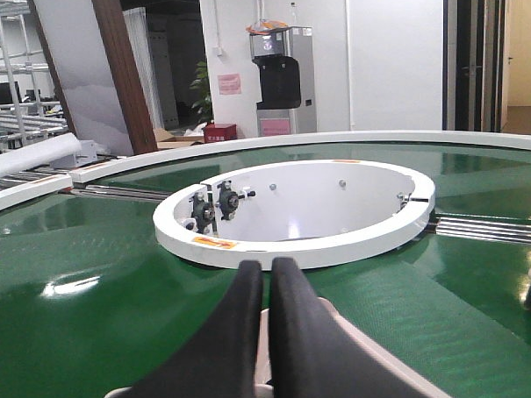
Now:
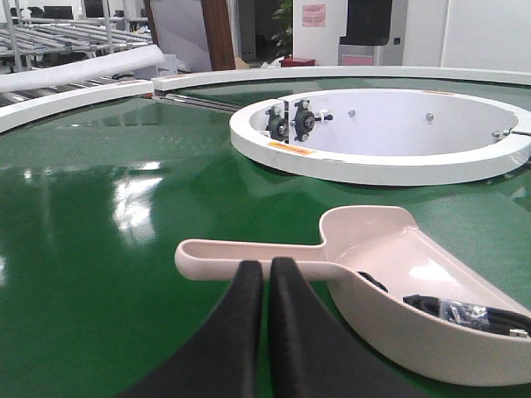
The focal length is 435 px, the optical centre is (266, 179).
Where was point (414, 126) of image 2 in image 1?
[331, 193]
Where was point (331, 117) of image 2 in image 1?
[254, 193]
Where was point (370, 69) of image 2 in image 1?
[287, 138]
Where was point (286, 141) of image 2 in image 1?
[213, 224]
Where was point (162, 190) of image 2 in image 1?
[87, 307]
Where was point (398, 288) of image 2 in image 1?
hidden
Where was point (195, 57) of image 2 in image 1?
[114, 139]
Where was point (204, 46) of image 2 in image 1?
[122, 129]
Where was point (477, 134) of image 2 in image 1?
[385, 197]
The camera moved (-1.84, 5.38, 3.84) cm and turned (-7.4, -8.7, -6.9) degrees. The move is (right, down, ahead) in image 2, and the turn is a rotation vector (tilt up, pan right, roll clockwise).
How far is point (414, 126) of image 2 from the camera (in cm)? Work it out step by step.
Same point in image 1: (331, 193)
Lens distortion: small
With the camera's turn undone = (331, 193) rotated by (7.4, 8.7, 6.9) degrees = (402, 148)
Parallax in y = 148 − 126 = 22 px
Pixels from centre = 148 − 179 = -31 px
Depth = (focal length × move down − pixels from centre × move ahead) / parallax = (435 × 5.38 − (-31) × 3.84) / 22 = (2340.3 − (-119.04)) / 22 = 2459.34 / 22 = 111.8 cm
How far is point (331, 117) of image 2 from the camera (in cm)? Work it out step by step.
Same point in image 1: (254, 193)
Lens distortion: small
With the camera's turn undone = (254, 193) rotated by (7.4, 8.7, 6.9) degrees = (322, 139)
Parallax in y = 139 − 117 = 22 px
Pixels from centre = 139 − 179 = -40 px
Depth = (focal length × move down − pixels from centre × move ahead) / parallax = (435 × 5.38 − (-40) × 3.84) / 22 = (2340.3 − (-153.6)) / 22 = 2493.9 / 22 = 113.4 cm
